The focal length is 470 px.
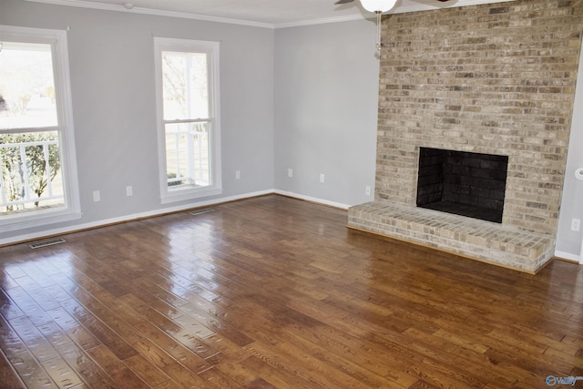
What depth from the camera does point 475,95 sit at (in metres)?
4.61

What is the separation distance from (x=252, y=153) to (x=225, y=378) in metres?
4.40

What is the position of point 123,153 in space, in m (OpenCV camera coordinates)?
(-1.90, -0.46, 5.27)

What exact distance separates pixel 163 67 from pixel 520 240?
426cm

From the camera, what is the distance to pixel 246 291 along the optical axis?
3.60m

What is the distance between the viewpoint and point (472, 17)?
14.8 feet

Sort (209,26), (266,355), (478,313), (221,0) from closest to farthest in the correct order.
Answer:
(266,355)
(478,313)
(221,0)
(209,26)

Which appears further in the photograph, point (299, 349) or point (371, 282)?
point (371, 282)

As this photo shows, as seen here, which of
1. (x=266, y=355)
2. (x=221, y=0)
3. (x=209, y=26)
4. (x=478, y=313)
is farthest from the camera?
(x=209, y=26)

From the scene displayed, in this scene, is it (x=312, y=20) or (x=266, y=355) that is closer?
(x=266, y=355)

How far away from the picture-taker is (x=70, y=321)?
10.2 feet

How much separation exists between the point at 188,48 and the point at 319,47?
1.65 m

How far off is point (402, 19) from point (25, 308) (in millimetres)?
4471

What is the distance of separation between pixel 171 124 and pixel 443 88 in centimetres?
318

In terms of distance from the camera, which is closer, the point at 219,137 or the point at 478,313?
the point at 478,313

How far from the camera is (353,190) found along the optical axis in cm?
593

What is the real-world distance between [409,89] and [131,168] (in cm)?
325

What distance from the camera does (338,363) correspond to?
265 cm

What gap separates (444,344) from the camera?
2855 millimetres

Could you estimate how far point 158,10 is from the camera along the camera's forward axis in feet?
17.1

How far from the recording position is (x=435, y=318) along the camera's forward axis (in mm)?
3189

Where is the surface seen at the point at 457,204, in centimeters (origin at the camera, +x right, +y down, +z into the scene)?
(193, 12, 543)

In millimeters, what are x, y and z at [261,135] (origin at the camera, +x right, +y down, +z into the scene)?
(-422, -845, 6664)
